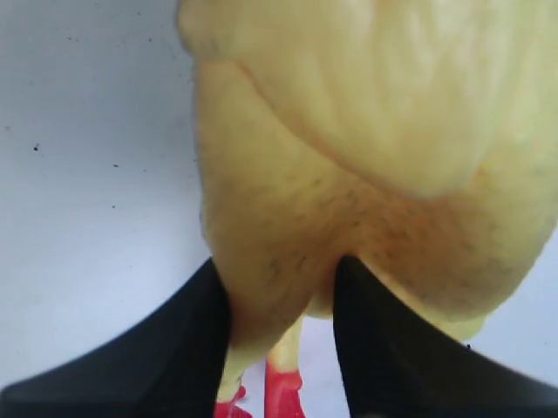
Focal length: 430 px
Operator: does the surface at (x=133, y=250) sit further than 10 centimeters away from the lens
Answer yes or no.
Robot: yes
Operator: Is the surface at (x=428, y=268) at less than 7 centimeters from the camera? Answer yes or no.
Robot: no
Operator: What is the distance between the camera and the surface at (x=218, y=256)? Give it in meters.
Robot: about 0.106 meters
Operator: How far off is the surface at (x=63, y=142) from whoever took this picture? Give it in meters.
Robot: about 0.146 meters
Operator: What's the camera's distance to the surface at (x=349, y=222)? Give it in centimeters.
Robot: about 10.8 centimeters
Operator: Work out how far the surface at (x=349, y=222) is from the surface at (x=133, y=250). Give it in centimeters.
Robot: about 9.4 centimeters
